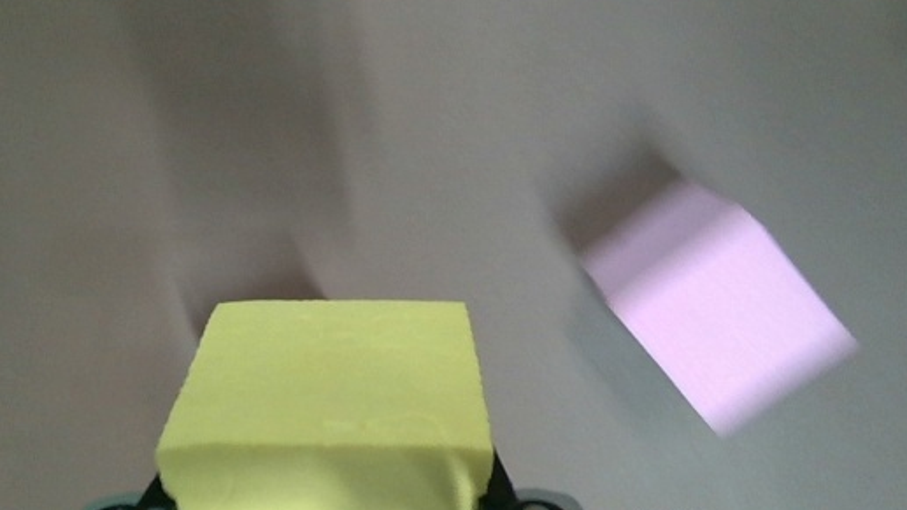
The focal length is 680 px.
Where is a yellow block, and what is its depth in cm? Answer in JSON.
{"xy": [327, 447], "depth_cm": 11.6}
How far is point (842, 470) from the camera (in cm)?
31.2
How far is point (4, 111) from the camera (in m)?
0.320
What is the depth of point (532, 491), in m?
0.326
